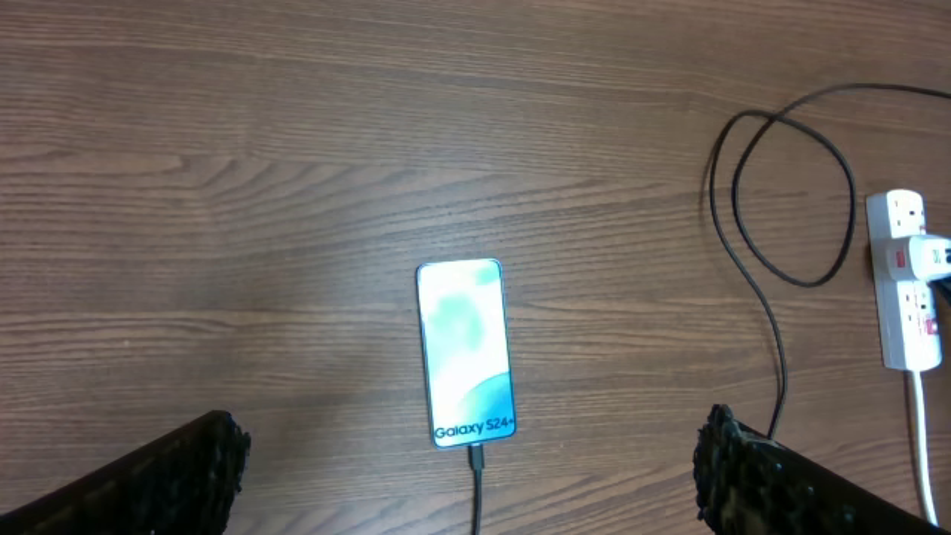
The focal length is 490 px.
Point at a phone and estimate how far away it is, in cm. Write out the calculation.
Pixel: (470, 391)
Endpoints: (457, 262), (475, 442)
Apparent size = √((475 − 457)² + (442 − 262)²) = 181 px
Physical size ≈ 15.7 cm
Distance = focal length × physical size ÷ apparent size = 490 × 15.7 ÷ 181 = 42.5 cm
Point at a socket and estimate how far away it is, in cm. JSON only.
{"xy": [896, 207], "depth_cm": 54.9}
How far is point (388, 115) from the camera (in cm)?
42.8
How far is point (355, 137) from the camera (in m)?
0.42
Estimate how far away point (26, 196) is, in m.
0.35
